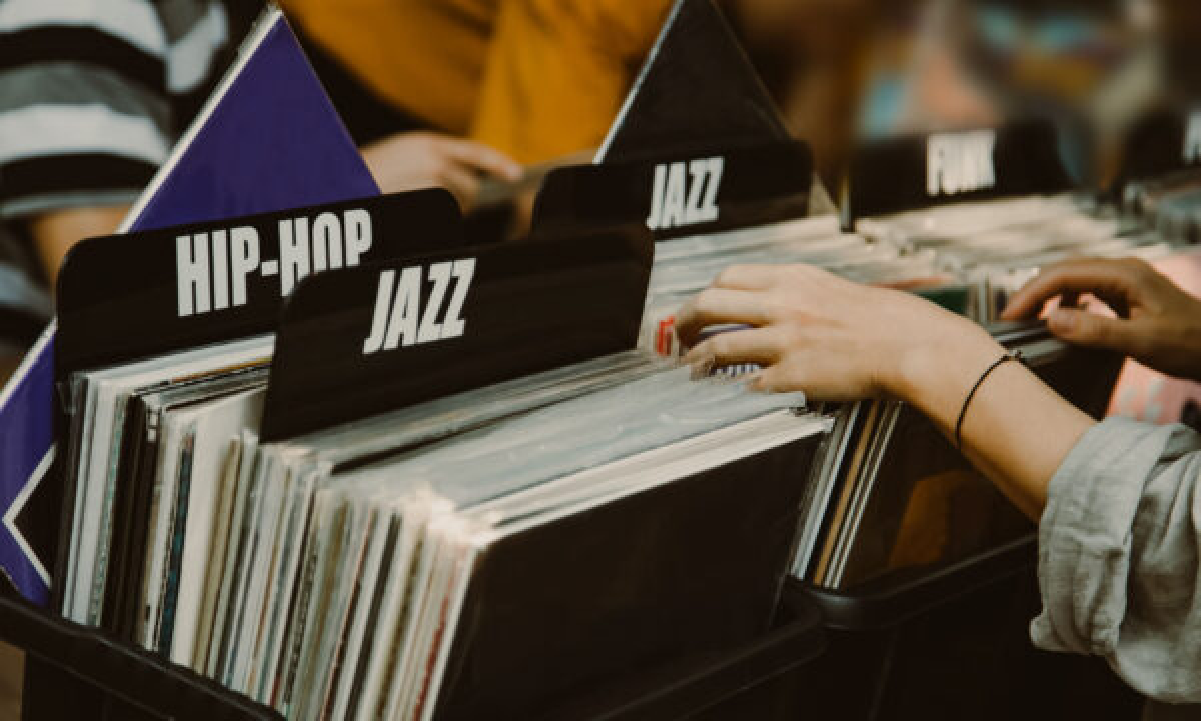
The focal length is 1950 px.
how far between the record divider card at <223, 279> and the black beaded bracelet at <975, 387>
Answer:
The straight-line distance between the record divider card at <223, 279> and the black beaded bracelet at <975, 387> is 43.8 cm.
how far away is the black beaded bracelet at <975, 387> from the camera in this shot
Answer:
Seen from the camera, the black beaded bracelet at <975, 387> lies at a depth of 114.5 cm.
